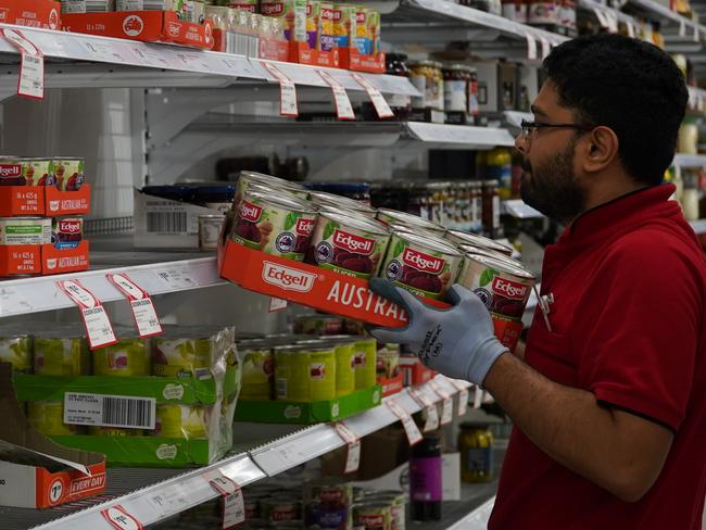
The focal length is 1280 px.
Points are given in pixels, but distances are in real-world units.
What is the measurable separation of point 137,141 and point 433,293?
155 cm

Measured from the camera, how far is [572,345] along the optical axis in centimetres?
216

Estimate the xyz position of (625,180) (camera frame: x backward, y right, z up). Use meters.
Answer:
(-2.24, 0.48, 0.15)

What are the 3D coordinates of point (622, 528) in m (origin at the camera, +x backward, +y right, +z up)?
(-2.17, 0.46, -0.45)

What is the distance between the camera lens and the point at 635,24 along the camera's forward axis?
6.17 meters

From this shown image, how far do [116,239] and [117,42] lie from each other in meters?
1.02

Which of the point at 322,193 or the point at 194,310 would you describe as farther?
the point at 194,310

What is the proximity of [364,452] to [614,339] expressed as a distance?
2.40 metres

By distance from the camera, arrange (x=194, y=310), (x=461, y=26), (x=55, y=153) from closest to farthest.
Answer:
(x=55, y=153), (x=194, y=310), (x=461, y=26)

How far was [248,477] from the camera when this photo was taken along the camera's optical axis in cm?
263

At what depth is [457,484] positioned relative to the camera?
14.5ft

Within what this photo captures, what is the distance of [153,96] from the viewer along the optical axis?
3.64 metres

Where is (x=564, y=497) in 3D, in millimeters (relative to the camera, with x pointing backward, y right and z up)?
(-2232, 369, -407)

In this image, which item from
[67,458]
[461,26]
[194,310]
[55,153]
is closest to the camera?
[67,458]

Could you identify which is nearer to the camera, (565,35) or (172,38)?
(172,38)

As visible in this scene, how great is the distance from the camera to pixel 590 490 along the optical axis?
2.20 metres

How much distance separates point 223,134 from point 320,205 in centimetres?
147

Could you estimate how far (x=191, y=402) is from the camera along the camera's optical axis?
8.25 feet

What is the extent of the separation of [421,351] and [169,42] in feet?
2.36

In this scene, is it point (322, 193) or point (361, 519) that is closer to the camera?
point (322, 193)

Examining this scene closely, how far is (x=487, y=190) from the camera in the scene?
4.48 meters

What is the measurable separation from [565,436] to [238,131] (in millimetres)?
2088

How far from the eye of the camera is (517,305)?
7.89 feet
